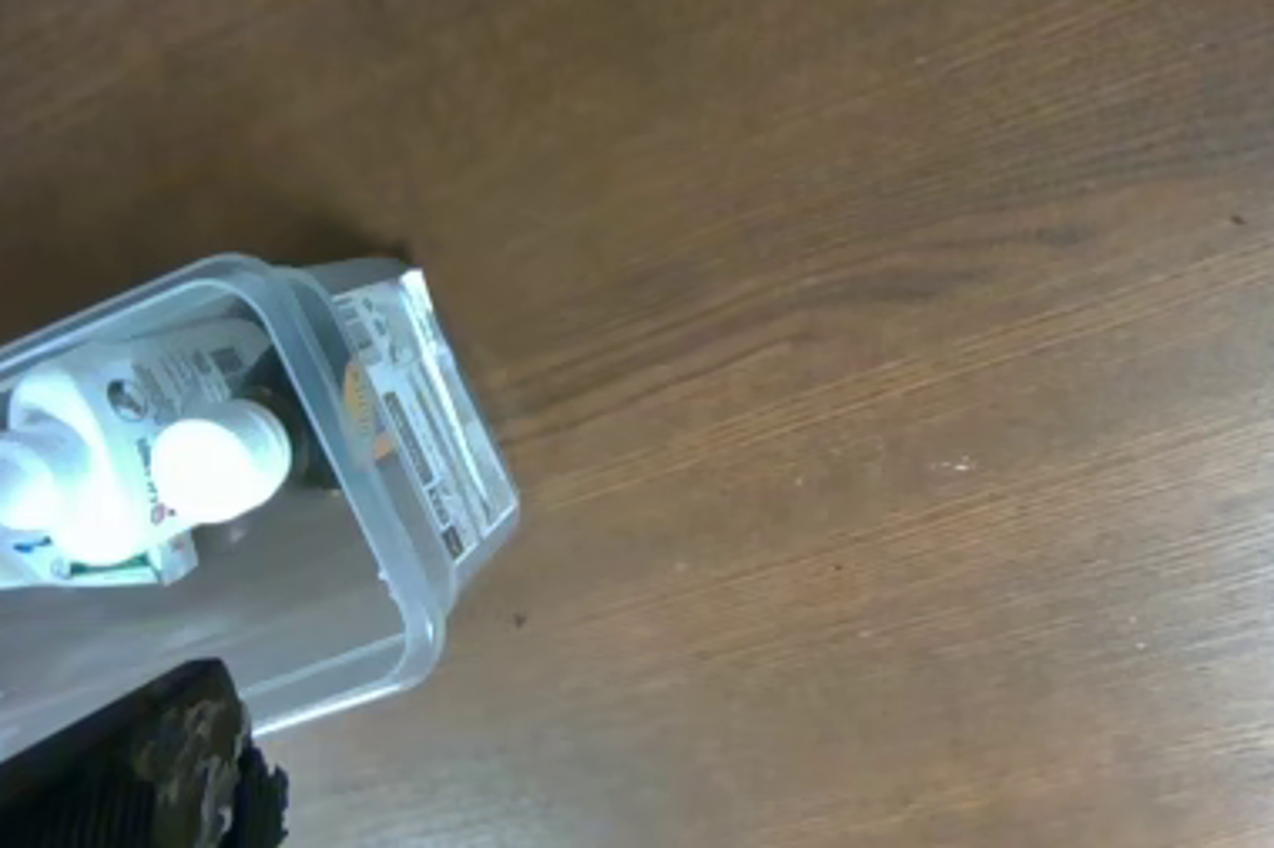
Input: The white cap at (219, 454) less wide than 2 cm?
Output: No
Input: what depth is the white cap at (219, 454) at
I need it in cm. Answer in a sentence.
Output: The depth is 28.5 cm.
